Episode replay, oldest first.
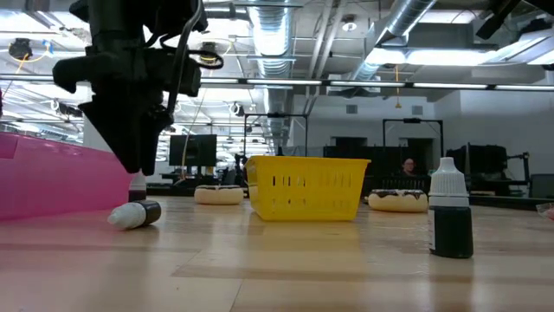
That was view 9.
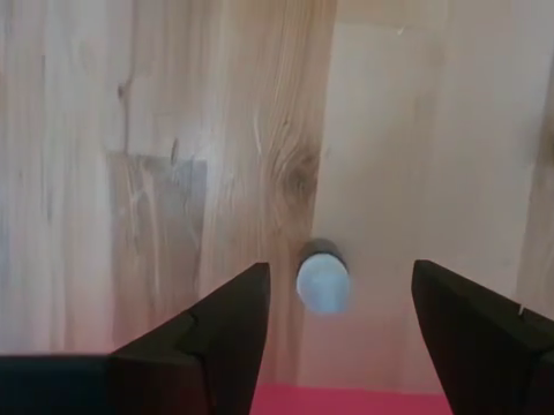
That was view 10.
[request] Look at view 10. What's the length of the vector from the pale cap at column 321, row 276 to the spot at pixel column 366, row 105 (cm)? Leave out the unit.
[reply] 7.2
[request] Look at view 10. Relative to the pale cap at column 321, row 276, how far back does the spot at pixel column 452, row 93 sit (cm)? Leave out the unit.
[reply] 2.5
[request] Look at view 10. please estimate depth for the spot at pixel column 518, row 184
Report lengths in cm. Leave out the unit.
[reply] 14.6
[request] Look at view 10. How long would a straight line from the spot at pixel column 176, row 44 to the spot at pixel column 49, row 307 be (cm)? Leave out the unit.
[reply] 11.9
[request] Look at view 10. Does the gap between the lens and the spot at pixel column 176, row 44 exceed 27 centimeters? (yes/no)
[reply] No
